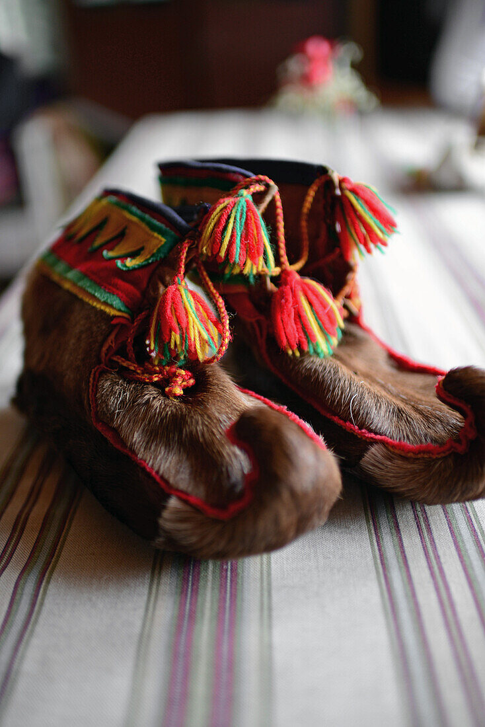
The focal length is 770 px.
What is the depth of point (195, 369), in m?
0.391
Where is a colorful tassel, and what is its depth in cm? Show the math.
Position in the image: (305, 316)
Endpoints: (283, 269), (324, 355)
Span in pixels = sqrt((324 - 283)**2 + (355 - 269)**2) = 95 px
Actual span ~ 4.8 cm
Depth = focal length * actual span / span in pixels = 770 * 4.8 / 95 = 38.9 cm
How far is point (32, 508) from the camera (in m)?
0.409
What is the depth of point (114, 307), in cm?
39.8
